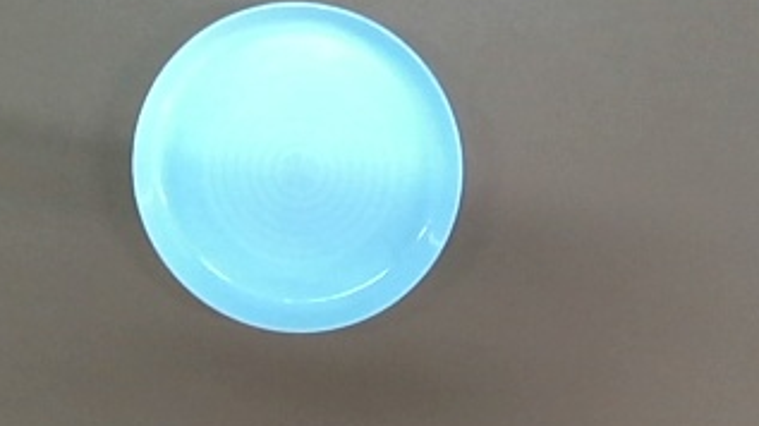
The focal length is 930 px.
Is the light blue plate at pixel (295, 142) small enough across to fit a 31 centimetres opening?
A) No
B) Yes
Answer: B
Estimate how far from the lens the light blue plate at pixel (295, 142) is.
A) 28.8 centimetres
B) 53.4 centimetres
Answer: B
